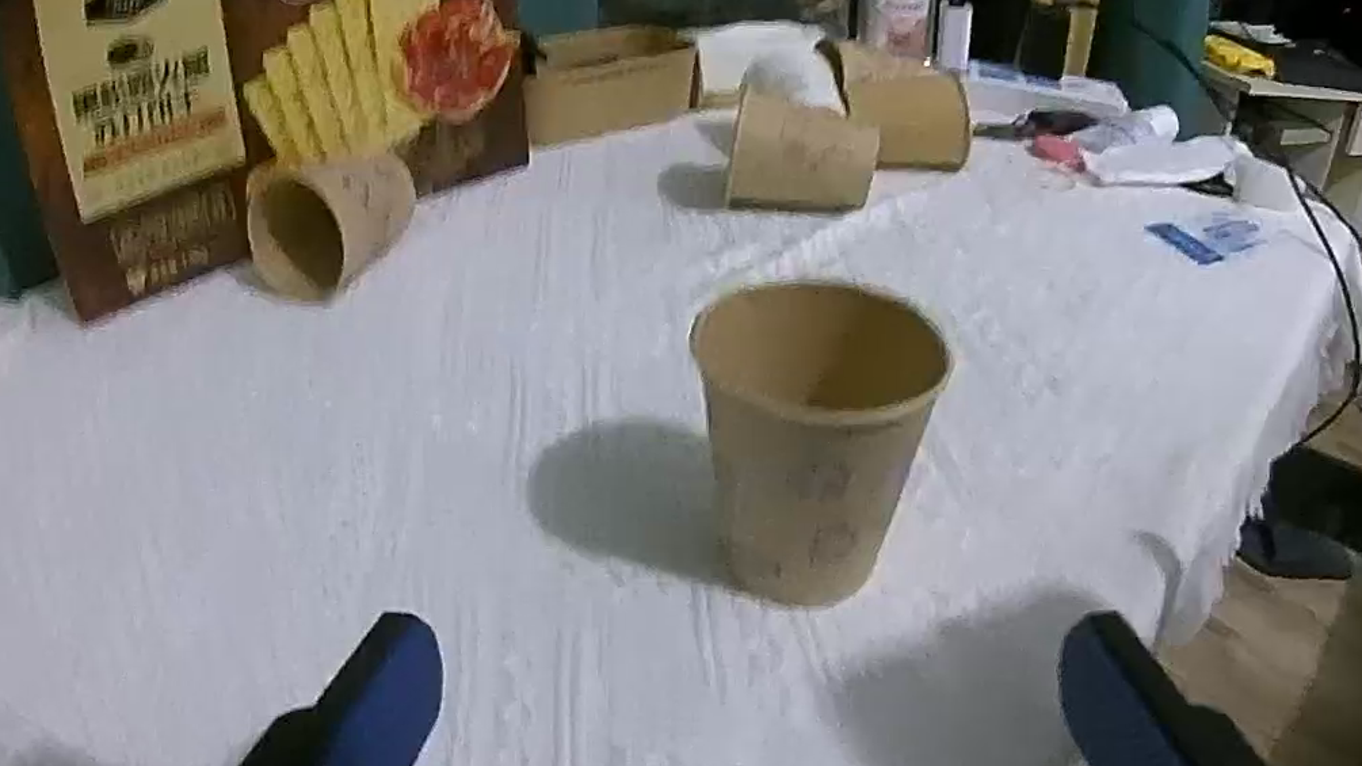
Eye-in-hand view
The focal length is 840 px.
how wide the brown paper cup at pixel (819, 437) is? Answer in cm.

Around 6 cm across.

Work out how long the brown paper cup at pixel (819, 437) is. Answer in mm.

I'd guess 101 mm.

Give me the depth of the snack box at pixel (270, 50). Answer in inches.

About 16 in.

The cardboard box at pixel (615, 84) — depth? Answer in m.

Around 0.60 m.

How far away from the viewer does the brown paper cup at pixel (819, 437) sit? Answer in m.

That's 0.21 m.

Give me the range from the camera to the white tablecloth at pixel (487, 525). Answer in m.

I'd say 0.29 m.

